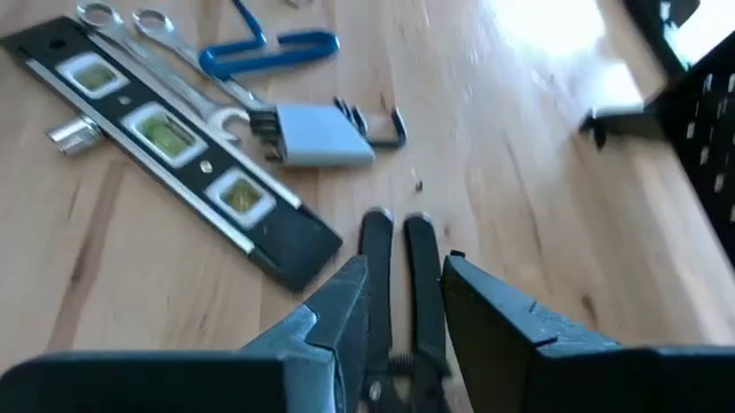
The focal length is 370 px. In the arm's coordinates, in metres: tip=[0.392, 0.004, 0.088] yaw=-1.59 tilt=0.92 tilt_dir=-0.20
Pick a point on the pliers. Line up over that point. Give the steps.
Pliers: pixel (377, 258)
Going straight down, the gripper lands at: (350, 338)
Error right in the picture ≈ 0.011 m
Error up in the picture ≈ 0.042 m
Picture right, in the arm's axes = (cos(yaw), sin(yaw)) = (cos(-1.59), sin(-1.59)) = (-0.019, -1.000)
Picture up, in the arm's axes = (-sin(yaw), cos(yaw)) = (1.000, -0.019)
Move = error right * picture right + error up * picture up = 0.011 * (-0.019, -1.000) + 0.042 * (1.000, -0.019) = (0.042, -0.012) m
Target = tip + move = (0.392, 0.004) + (0.042, -0.012) = (0.434, -0.008) m
Distance to move = sqrt(0.042^2 + (-0.012)^2) = 0.044 m
Lined up already (within 0.02 m)? 0.044 >= 0.02, so no
